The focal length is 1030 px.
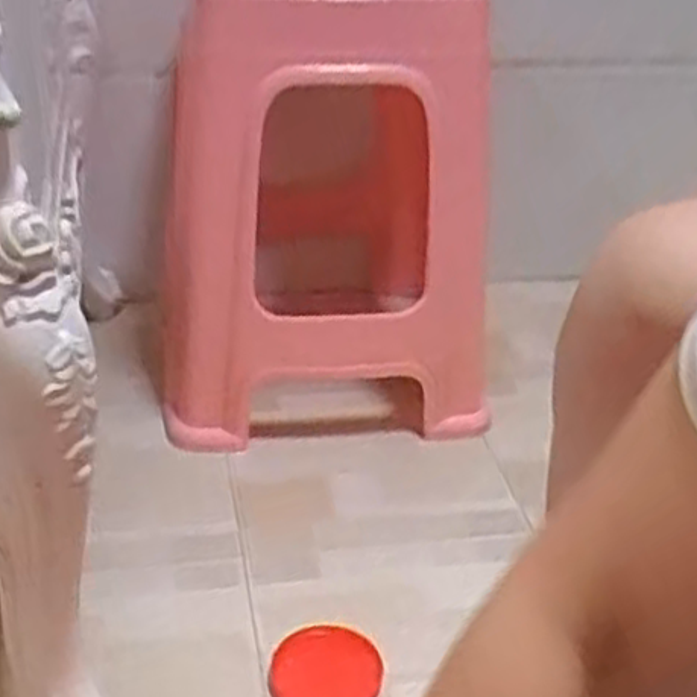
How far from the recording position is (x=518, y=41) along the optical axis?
1282 mm

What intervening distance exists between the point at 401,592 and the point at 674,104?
3.065 feet

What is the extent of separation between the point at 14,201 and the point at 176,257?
0.56 meters

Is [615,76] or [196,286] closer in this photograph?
[196,286]

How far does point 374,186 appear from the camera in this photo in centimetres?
133.2

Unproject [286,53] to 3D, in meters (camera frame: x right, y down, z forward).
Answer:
(-0.059, -0.279, 0.998)

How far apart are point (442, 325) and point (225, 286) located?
248 mm

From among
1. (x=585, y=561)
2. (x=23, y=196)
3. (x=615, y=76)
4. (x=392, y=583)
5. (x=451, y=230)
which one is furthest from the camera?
(x=615, y=76)

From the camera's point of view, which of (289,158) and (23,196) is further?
(289,158)

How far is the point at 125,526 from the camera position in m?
1.06

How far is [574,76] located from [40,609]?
3.334 ft

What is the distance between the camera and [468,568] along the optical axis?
1007mm

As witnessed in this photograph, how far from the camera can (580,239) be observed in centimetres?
153.1

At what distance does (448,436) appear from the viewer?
1207 mm

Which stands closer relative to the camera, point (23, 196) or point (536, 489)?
point (23, 196)

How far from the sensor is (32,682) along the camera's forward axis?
71.7 cm

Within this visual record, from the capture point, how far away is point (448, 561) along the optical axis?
1.02 m

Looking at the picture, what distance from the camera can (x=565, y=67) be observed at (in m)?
1.37

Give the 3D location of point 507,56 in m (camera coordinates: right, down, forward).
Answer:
(0.194, -0.354, 1.283)

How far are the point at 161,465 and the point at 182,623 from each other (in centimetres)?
27.2

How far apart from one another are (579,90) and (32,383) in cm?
102.5

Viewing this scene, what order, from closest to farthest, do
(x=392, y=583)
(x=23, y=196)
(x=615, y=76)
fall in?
1. (x=23, y=196)
2. (x=392, y=583)
3. (x=615, y=76)

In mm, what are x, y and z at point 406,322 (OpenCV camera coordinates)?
(64, -28, 1155)
